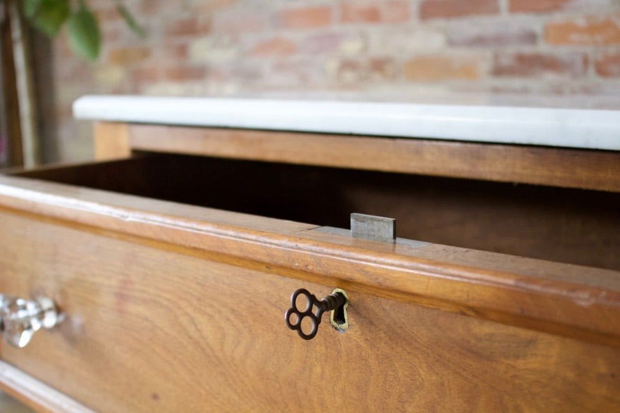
I'm about to grab the green plant leaf near (84, 34). How wide is it?
5 centimeters
The green plant leaf near (84, 34) — how long is it?
9 centimeters
Would you mind estimating how wide the skeleton key near (309, 311) is?
3 centimeters
Looking at the keyhole near (340, 314), how wide is it?
1 centimeter
How far away from the viewer does the skeleton key near (309, 311) sit?
57 centimeters
